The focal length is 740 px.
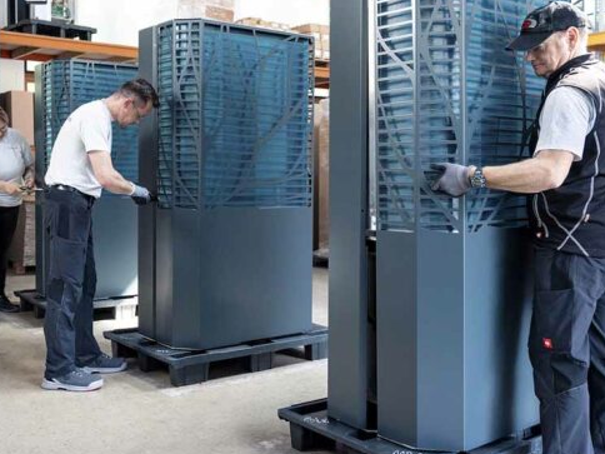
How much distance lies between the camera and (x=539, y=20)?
249 cm

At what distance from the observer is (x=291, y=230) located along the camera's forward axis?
439 cm

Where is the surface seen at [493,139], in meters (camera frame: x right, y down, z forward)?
(0.70, -0.32, 2.67)

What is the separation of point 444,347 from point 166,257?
206 centimetres

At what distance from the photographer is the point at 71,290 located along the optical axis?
3867 mm

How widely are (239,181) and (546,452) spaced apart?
7.49 ft

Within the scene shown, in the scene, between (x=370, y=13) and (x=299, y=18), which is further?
(x=299, y=18)

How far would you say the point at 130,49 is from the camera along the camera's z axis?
26.3 ft

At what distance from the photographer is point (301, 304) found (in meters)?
4.51

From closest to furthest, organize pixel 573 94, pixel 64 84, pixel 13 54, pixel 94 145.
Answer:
pixel 573 94 → pixel 94 145 → pixel 64 84 → pixel 13 54

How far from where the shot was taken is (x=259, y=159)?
424 cm

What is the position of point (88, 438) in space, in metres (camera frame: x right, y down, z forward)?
(-0.93, 0.91, 3.24)

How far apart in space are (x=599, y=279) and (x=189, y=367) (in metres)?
2.30

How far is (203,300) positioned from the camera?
13.5 ft

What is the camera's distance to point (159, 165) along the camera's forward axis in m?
4.25

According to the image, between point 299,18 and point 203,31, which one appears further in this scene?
point 299,18

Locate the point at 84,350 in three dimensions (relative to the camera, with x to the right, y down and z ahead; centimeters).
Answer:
(-126, 71, 430)

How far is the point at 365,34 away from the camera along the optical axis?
108 inches

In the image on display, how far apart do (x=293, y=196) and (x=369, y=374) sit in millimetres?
1700

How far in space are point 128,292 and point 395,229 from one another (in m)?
3.53

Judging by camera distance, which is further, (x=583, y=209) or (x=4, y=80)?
(x=4, y=80)

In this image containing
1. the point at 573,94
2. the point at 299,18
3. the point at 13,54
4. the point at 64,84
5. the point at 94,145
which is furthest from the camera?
the point at 299,18

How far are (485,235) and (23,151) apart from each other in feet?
13.9
